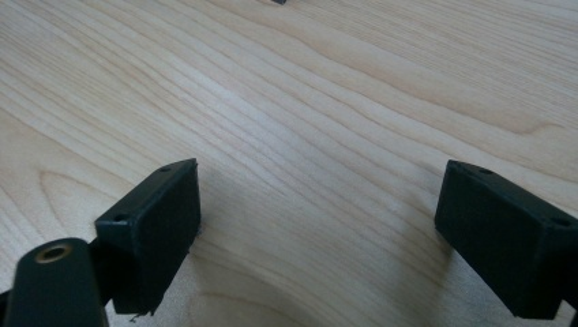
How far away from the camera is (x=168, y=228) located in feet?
0.238

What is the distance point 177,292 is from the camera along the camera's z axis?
93 mm

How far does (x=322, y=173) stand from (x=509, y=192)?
58 mm

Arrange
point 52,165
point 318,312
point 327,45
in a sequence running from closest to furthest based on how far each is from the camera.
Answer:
point 318,312 < point 52,165 < point 327,45

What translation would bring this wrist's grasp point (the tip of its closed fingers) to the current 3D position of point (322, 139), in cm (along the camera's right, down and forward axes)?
(0.5, -1.8, 0.5)

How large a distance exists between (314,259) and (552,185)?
0.303ft

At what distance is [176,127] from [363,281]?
9.1 cm

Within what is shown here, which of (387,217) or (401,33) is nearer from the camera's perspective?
(387,217)

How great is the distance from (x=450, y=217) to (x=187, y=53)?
128 mm

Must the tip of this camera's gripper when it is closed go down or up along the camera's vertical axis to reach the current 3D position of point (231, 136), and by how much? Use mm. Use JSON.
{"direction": "up", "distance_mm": 19}

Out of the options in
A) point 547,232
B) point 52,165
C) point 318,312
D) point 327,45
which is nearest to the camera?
point 547,232

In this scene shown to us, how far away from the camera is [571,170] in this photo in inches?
4.34

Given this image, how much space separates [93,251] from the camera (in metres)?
0.061

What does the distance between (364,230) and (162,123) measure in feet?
0.294

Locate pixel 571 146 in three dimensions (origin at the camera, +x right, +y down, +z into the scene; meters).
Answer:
(0.111, -0.007, 0.115)

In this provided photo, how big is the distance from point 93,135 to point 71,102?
0.022 m

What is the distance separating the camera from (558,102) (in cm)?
12.5

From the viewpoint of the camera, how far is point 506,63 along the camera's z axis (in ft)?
0.443

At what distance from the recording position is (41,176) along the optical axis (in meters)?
0.111

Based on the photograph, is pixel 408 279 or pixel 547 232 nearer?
pixel 547 232

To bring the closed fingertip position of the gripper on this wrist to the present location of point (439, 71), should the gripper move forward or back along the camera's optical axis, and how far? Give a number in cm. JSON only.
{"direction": "forward", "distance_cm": 2.1}

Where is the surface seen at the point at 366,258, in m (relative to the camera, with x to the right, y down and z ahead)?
(0.026, 0.031, 0.097)

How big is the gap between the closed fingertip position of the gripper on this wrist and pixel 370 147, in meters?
0.027

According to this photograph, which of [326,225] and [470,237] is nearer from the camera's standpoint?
[470,237]

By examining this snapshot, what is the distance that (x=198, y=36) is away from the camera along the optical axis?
0.475 feet

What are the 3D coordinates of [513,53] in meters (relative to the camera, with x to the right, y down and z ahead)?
(0.106, -0.052, 0.138)

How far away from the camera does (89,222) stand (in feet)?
0.339
